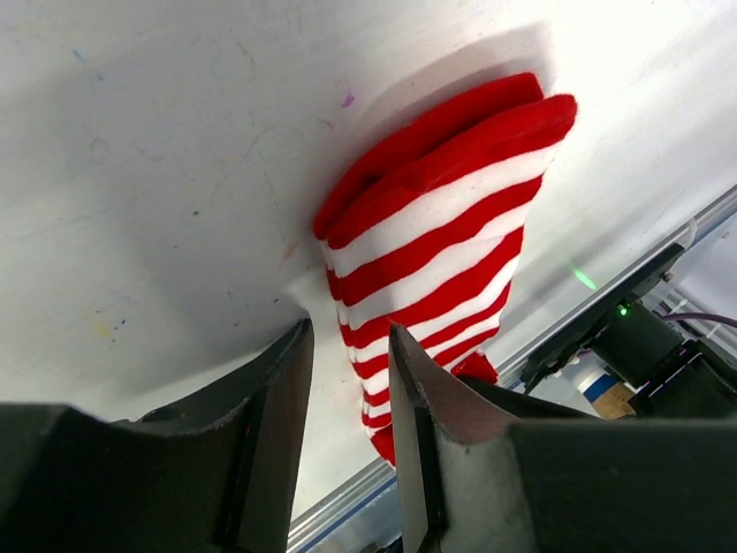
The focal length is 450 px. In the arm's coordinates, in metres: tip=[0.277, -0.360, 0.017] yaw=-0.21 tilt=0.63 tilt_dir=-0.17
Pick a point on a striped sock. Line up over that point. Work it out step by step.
Striped sock: pixel (443, 242)
Spot straight below the gripper: (348, 332)
Gap right in the picture: about 0.032 m
Gap up in the picture: about 0.027 m
Picture right, in the arm's axes = (cos(yaw), sin(yaw)) = (cos(-0.21), sin(-0.21)) = (0.978, -0.208)
Picture up, in the arm's axes = (-sin(yaw), cos(yaw)) = (0.208, 0.978)
Move = gap right * picture right + gap up * picture up = 0.032 * (0.978, -0.208) + 0.027 * (0.208, 0.978) = (0.037, 0.020) m
Target = tip + move = (0.277, -0.360) + (0.037, 0.020) = (0.314, -0.340) m
Length of the move = sqrt(0.037^2 + 0.020^2) = 0.042 m
Lined up before the move (within 0.02 m)? 0.042 >= 0.02, so no
